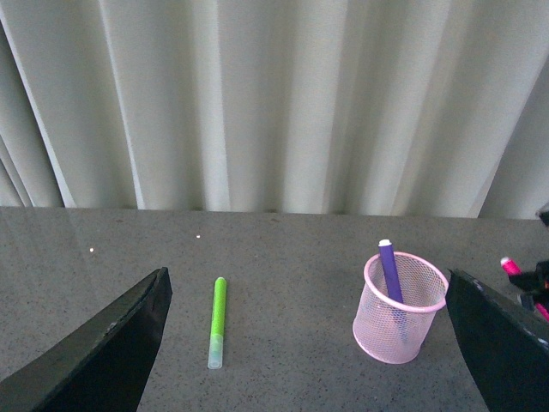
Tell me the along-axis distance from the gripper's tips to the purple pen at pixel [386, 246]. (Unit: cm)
23.7 centimeters
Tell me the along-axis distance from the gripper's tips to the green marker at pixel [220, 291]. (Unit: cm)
26.8 centimeters
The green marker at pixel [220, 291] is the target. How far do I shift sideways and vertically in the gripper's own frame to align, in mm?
left 82 millimeters / down 255 millimeters
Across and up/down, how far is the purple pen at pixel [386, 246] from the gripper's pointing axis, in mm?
right 118 millimeters / down 159 millimeters
